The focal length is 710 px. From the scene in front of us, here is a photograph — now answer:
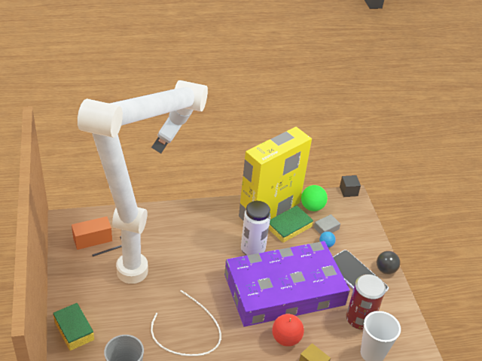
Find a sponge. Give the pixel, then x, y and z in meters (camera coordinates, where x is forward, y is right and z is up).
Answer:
(290, 223), at (1.771, 0.124, -0.109)

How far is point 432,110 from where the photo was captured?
11.527 ft

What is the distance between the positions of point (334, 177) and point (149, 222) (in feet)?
4.82

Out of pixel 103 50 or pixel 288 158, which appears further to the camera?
pixel 103 50

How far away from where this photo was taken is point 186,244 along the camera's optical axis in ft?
5.67

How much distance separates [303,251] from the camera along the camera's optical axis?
5.459ft

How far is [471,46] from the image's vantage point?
399.1 centimetres

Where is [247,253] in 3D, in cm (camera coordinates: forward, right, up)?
(170.4, 1.5, -17.7)

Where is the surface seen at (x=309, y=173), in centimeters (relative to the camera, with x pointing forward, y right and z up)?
(309.9, 29.9, 3.1)

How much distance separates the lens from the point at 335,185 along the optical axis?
10.021 feet

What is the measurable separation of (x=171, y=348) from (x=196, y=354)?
57 mm

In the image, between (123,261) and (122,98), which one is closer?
(123,261)

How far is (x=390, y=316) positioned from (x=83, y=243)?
730 millimetres

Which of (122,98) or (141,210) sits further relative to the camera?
(122,98)

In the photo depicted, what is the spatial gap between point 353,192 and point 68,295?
78.4 cm

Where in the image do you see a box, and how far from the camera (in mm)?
(285,283), 1590 mm

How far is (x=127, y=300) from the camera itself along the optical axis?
159.2cm

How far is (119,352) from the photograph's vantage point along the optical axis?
4.636 feet

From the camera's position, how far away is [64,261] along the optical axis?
1.66 meters
